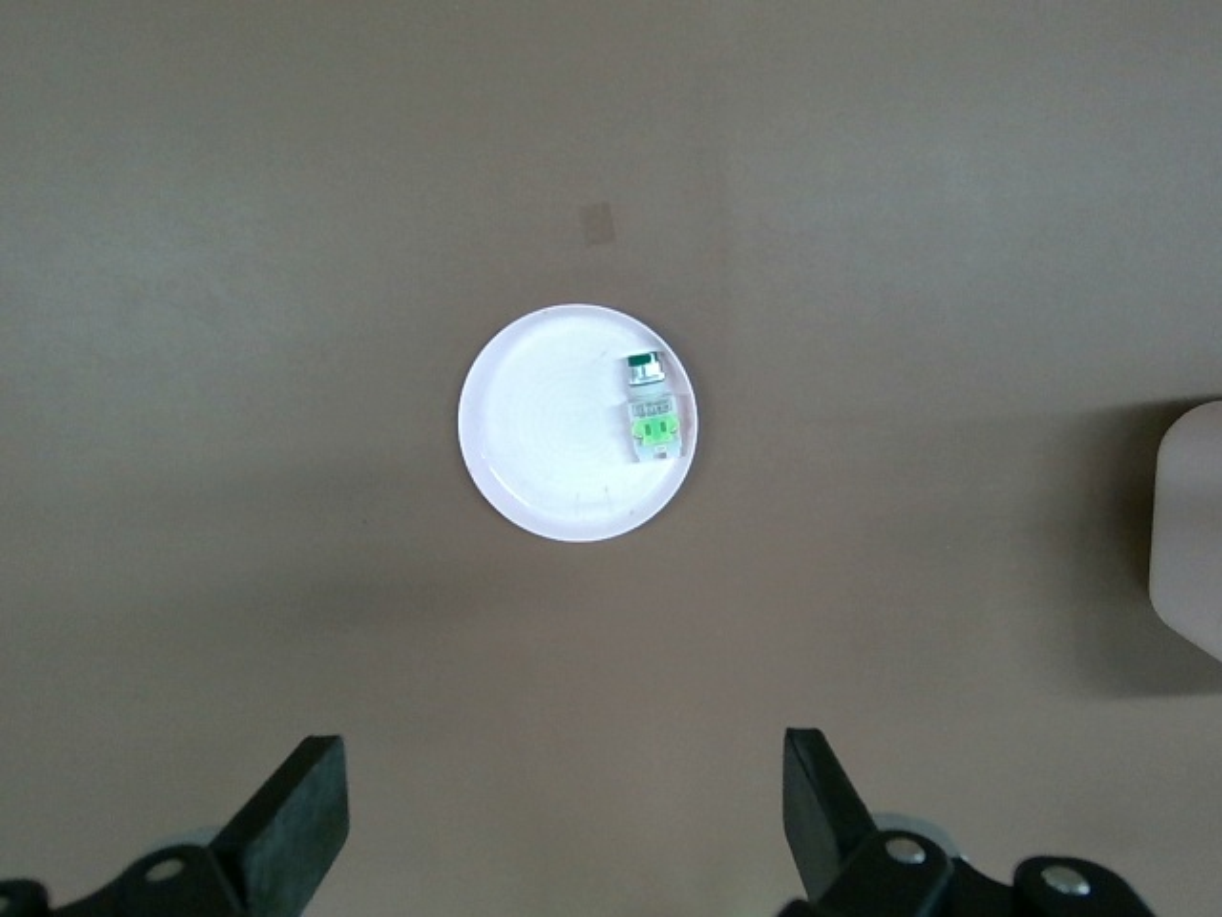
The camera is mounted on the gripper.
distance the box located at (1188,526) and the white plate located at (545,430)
0.492 m

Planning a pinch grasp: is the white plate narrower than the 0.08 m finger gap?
No

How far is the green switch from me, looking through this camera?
0.560 m

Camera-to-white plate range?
0.588 m

